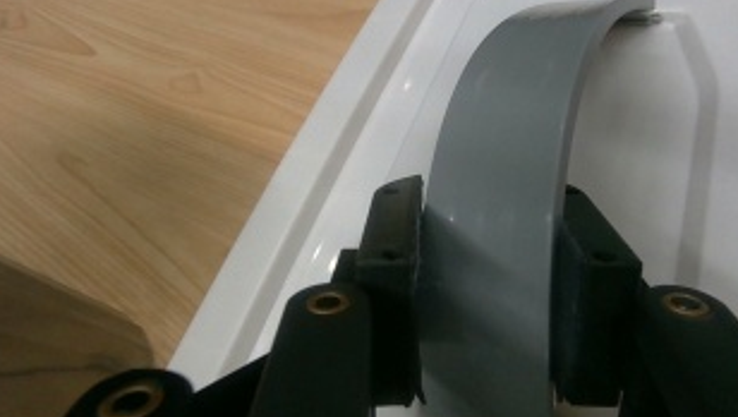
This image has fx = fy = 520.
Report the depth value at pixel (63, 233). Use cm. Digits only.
23.6
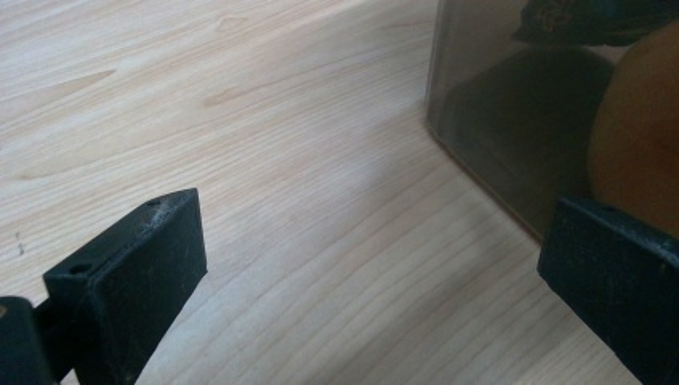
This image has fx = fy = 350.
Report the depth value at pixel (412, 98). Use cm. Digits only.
18.7
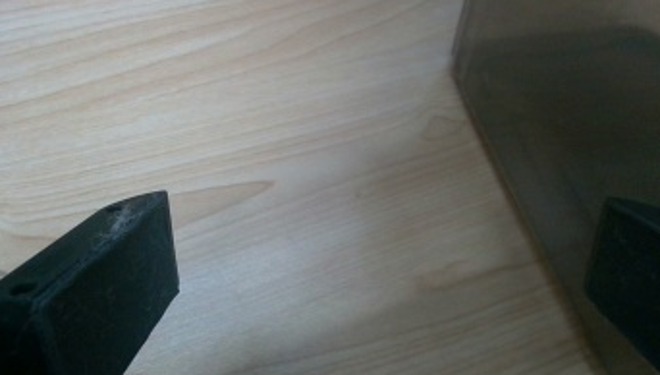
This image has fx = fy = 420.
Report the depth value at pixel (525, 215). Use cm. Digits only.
15.3
